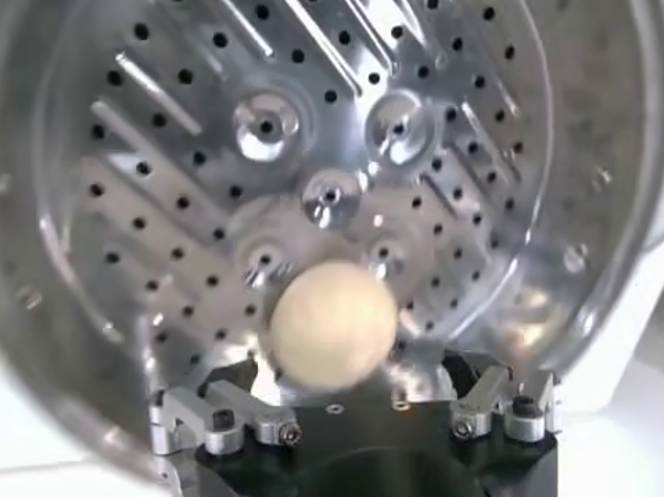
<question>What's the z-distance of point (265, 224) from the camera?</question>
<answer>9.8 in.</answer>
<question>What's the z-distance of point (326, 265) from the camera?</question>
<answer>10.3 in.</answer>
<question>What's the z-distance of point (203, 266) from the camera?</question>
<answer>9.7 in.</answer>
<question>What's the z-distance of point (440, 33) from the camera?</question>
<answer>9.2 in.</answer>
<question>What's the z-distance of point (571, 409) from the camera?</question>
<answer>24.8 in.</answer>
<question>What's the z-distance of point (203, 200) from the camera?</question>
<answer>9.2 in.</answer>
